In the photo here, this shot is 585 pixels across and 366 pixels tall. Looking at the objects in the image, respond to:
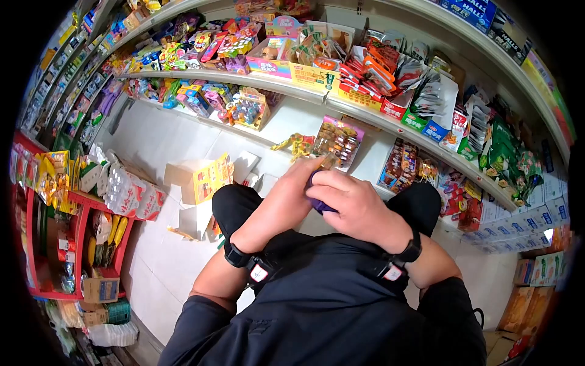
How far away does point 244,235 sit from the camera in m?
0.282

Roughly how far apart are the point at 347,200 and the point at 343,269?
0.138 meters

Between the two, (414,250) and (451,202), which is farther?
(451,202)

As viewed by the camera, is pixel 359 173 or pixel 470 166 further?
pixel 359 173

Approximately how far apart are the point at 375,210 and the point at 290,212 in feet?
0.416

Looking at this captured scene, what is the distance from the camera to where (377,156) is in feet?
2.839

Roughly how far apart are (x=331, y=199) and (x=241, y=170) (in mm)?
922

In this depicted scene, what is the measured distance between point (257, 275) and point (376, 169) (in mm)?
753

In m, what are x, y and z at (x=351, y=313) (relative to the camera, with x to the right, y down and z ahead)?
(0.077, 0.178, 0.213)

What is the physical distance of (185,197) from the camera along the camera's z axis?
94.4cm

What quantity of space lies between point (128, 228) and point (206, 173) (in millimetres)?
787

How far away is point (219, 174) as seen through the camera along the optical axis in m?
0.986

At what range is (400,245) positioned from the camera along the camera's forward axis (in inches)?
9.93

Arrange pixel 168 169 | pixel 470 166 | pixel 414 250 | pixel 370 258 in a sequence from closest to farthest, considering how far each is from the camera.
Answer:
pixel 414 250, pixel 370 258, pixel 470 166, pixel 168 169

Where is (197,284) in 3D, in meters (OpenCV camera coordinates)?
(-0.194, 0.191, 0.293)

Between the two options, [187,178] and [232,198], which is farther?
[187,178]

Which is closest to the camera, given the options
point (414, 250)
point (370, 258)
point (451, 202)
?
point (414, 250)

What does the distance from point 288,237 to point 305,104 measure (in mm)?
770

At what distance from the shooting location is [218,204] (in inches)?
20.37

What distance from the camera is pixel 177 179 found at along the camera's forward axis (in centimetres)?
93.3

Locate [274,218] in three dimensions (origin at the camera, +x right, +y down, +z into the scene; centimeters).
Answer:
(-3.4, 4.8, 27.7)

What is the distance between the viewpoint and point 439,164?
2.545 feet

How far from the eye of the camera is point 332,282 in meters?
0.280
